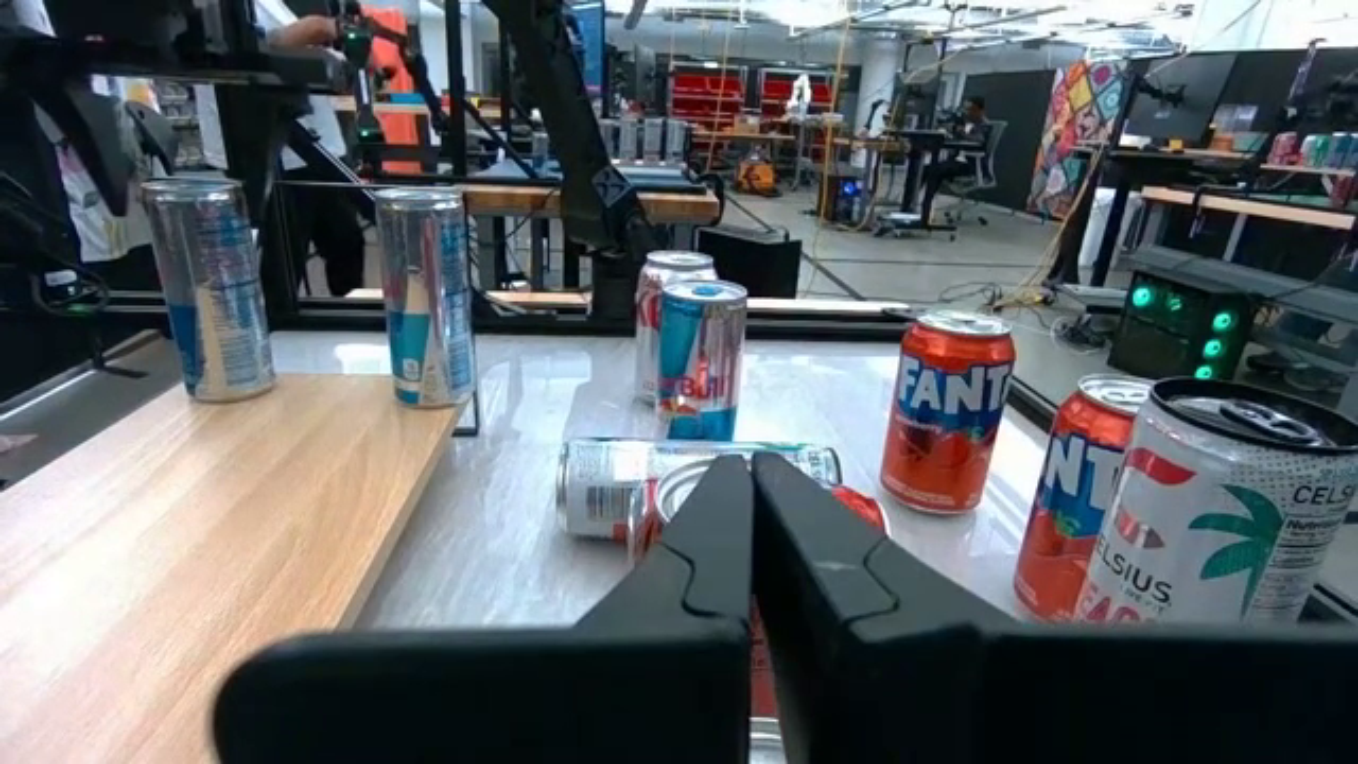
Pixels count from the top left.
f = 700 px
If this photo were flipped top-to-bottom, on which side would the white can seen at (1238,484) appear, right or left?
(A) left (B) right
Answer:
B
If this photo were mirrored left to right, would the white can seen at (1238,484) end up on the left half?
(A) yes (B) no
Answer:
A
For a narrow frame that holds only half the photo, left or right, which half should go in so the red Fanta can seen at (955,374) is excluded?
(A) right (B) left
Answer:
B
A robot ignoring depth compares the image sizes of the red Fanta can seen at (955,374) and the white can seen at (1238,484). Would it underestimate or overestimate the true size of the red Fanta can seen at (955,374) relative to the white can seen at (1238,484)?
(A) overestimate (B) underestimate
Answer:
B
